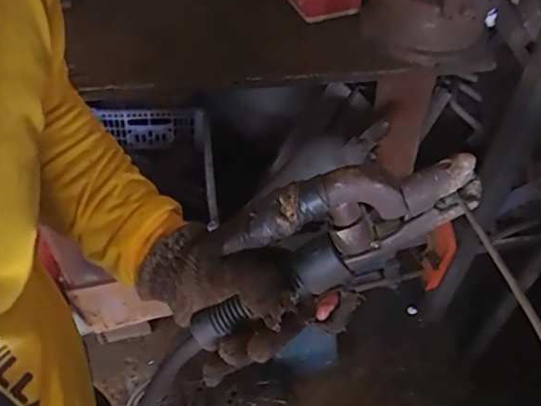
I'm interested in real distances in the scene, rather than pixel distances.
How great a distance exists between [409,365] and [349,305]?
3.338 feet

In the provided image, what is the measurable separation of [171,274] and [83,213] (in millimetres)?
83

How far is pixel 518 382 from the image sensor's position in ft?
3.94

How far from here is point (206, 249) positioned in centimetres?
36.7

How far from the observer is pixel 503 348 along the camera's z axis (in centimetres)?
122.2

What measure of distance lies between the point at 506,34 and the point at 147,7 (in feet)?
2.26

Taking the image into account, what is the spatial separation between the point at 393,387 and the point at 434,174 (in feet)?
3.38

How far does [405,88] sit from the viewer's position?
0.92 metres

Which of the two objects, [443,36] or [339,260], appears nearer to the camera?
[339,260]

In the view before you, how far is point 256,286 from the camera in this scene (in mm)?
358

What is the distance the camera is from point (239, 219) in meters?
0.35

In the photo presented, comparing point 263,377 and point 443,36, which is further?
point 263,377

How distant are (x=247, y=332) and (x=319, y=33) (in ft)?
2.36

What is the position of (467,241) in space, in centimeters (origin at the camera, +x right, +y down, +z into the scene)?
(46.8, 9.1, 122.5)

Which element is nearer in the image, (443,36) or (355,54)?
(443,36)

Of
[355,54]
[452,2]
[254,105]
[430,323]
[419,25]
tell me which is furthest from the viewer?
[254,105]

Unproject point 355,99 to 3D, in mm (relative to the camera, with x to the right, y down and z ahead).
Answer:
(182, -215, 1126)

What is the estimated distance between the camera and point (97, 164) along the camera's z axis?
422mm

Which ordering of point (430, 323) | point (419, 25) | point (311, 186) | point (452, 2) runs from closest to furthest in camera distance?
point (311, 186) < point (452, 2) < point (419, 25) < point (430, 323)

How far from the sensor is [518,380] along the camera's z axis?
1200 mm

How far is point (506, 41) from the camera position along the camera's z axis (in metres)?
0.90

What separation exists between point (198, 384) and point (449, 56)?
0.82 meters

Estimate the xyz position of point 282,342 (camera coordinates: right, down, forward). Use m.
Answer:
(0.009, 0.098, 0.365)
